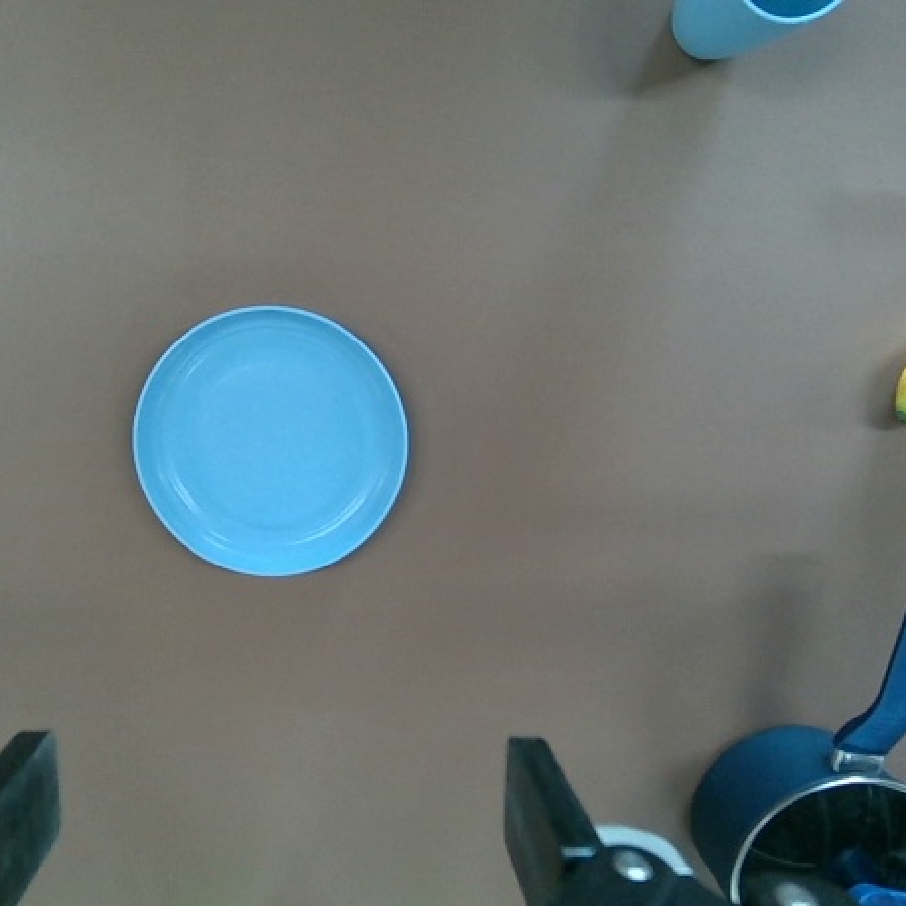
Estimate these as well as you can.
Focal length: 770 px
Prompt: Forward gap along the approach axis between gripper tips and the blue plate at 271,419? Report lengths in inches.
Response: Around 16 in.

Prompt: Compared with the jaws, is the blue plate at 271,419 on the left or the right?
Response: Left.

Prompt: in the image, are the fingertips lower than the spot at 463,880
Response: No.

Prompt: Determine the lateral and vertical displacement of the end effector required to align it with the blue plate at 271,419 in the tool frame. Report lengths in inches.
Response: 1 in to the left; 2 in up.

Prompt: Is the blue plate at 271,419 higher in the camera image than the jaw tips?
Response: Yes.

